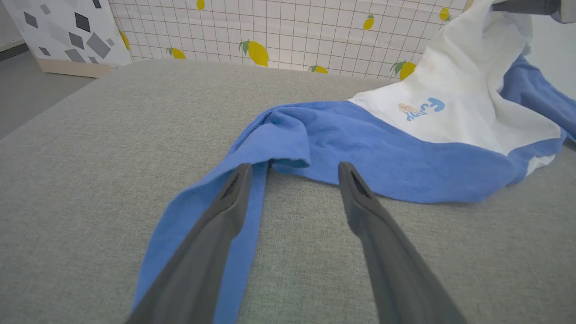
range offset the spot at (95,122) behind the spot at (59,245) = 3.8 inches
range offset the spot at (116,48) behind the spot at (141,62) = 20.2 inches
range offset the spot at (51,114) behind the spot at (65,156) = 2.2 inches
